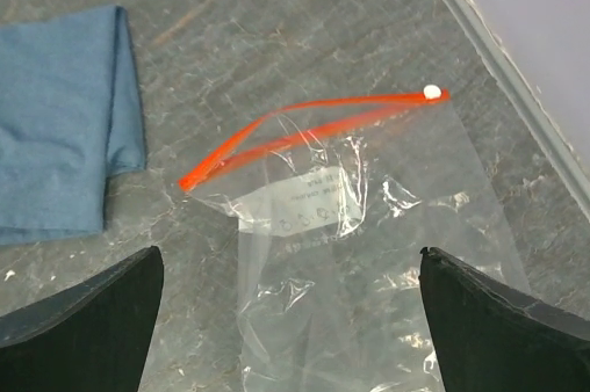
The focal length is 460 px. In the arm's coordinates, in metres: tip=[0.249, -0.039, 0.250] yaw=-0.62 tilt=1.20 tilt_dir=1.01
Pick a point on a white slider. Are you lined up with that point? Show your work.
White slider: at (431, 93)
Spot straight below the gripper: (336, 307)
Offset right in the image ~ 0.094 m
Offset up in the image ~ 0.192 m
Image right, in the arm's axes = (cos(yaw), sin(yaw)) = (cos(-0.62), sin(-0.62)) = (0.814, -0.581)
Image up, in the arm's axes = (-sin(yaw), cos(yaw)) = (0.581, 0.814)
Move = offset right * image right + offset up * image up = 0.094 * (0.814, -0.581) + 0.192 * (0.581, 0.814) = (0.188, 0.102) m
Goal = tip + move = (0.249, -0.039) + (0.188, 0.102) = (0.437, 0.063) m
Distance to move = sqrt(0.188**2 + 0.102**2) = 0.214 m
Lined up (within 0.02 m)? 0.214 >= 0.02, so no
